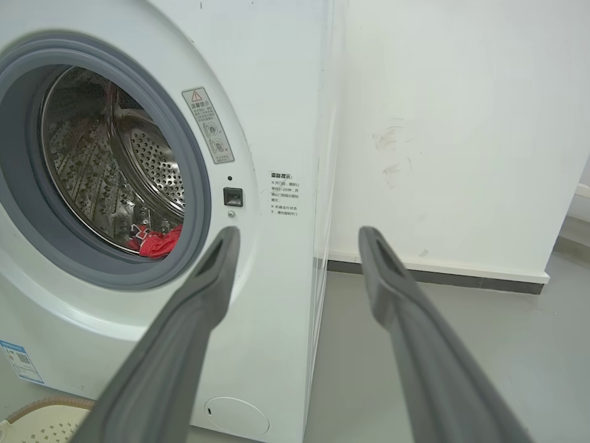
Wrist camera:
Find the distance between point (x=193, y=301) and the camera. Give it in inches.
3.1 inches.
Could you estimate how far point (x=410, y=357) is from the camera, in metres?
0.071 metres.
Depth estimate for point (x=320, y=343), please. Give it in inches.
30.6 inches.
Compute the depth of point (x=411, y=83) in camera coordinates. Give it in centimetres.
79.6 centimetres.
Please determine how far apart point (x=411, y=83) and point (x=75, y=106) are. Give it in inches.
31.3 inches.
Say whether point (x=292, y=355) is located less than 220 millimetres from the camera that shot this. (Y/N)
N.
